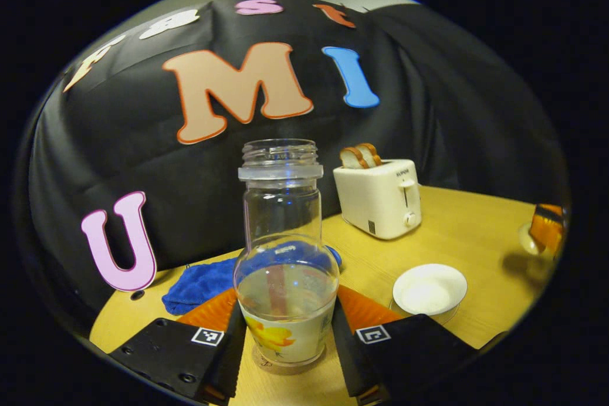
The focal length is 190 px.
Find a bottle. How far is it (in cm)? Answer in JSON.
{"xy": [284, 266], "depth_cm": 7.9}
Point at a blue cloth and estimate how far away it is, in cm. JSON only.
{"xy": [203, 280], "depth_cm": 29.8}
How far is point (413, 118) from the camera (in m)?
0.483
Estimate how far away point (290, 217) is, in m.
0.078
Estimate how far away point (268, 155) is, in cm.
7.3
